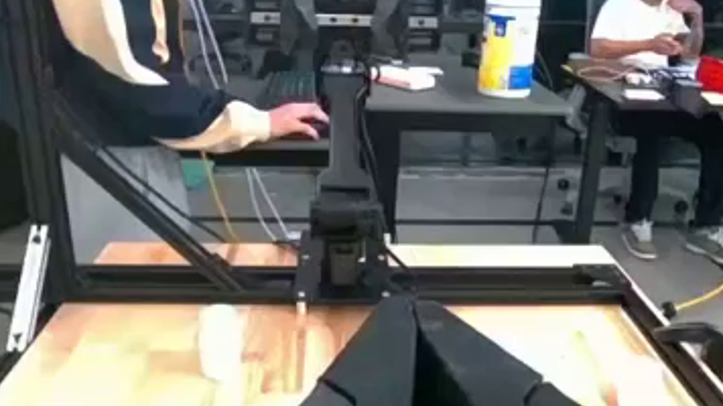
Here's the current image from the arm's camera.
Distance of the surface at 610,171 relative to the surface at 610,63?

That's roughly 880 millimetres.

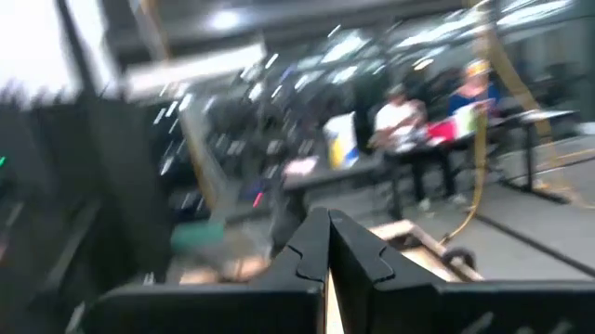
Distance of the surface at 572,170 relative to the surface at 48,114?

That's roughly 4951 millimetres.

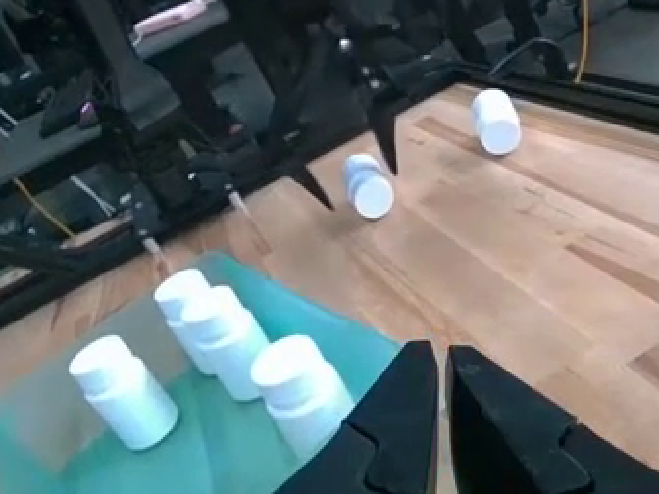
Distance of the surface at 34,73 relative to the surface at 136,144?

That's roughly 3162 millimetres.

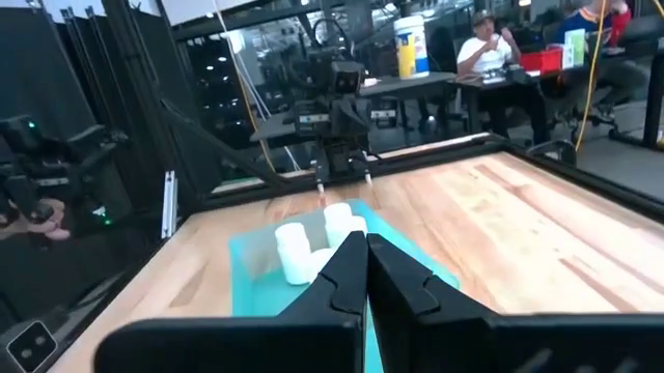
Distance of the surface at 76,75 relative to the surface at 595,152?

That's roughly 4058 millimetres.

